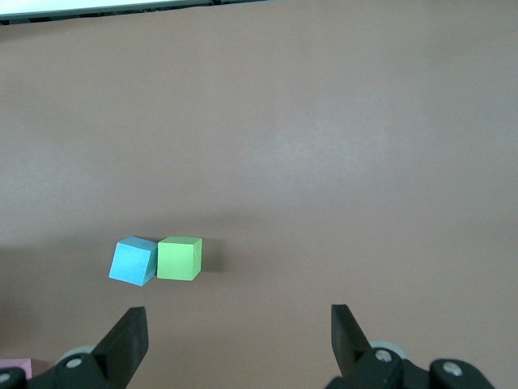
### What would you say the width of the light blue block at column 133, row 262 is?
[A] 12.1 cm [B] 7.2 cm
B

